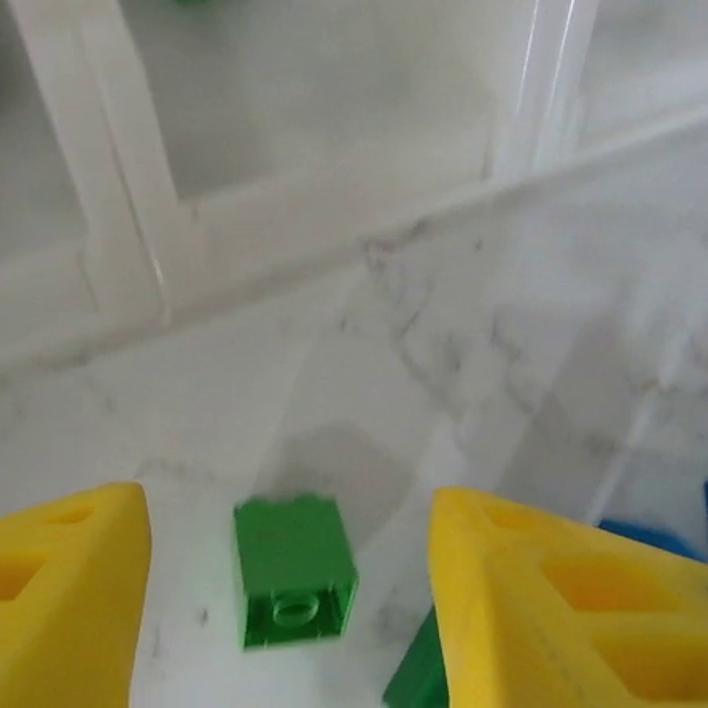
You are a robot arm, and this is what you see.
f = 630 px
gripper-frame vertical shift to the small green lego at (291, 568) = 6.9 centimeters down.
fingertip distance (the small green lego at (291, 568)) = 8.2 centimeters.
